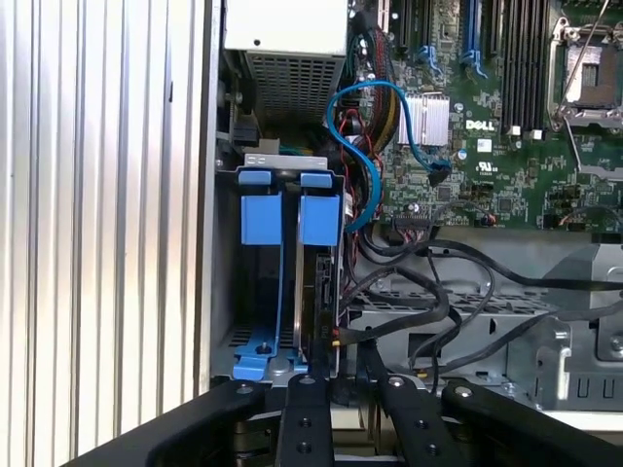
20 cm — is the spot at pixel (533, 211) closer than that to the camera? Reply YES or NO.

NO

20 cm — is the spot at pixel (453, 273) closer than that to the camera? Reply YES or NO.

NO

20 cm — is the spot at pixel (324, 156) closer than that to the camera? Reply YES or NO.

NO

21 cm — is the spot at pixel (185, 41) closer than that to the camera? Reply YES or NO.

NO

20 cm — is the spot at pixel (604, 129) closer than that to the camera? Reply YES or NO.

NO

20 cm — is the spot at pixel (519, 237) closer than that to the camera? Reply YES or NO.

NO

